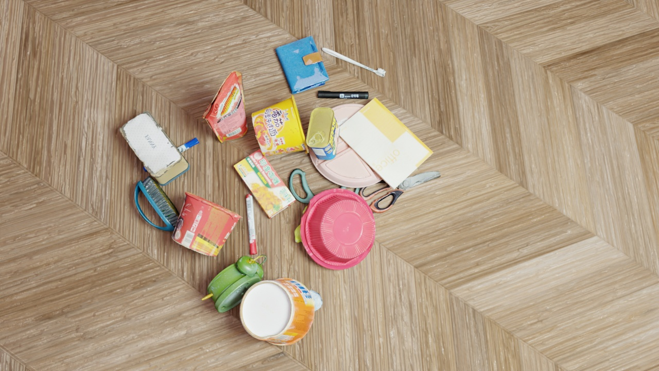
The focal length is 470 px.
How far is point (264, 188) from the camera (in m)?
1.13
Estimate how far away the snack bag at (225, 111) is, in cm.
108.8
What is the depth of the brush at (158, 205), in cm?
110.1
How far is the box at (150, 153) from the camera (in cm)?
111.4
